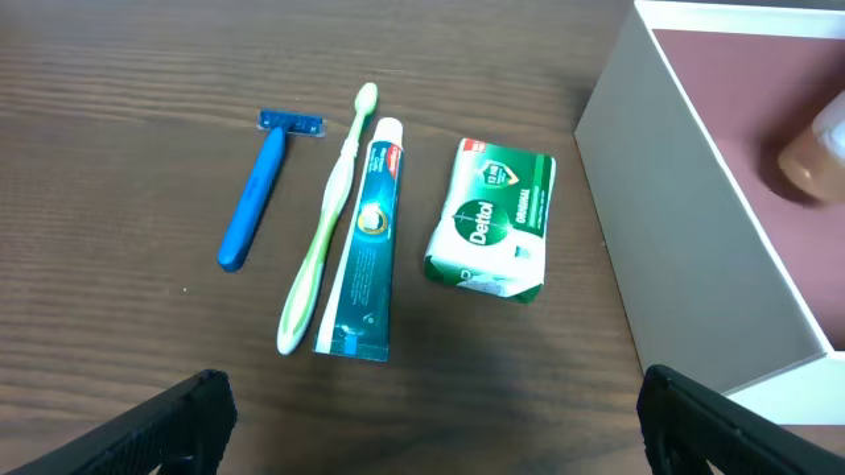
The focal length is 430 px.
With x increasing toward the image's left edge, which of the toothpaste tube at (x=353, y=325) or the soap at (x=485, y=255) has the smaller x?

The soap

Between the toothpaste tube and the soap, which has the smaller pixel column number, counting from the image's left edge: the toothpaste tube or the soap?

The toothpaste tube

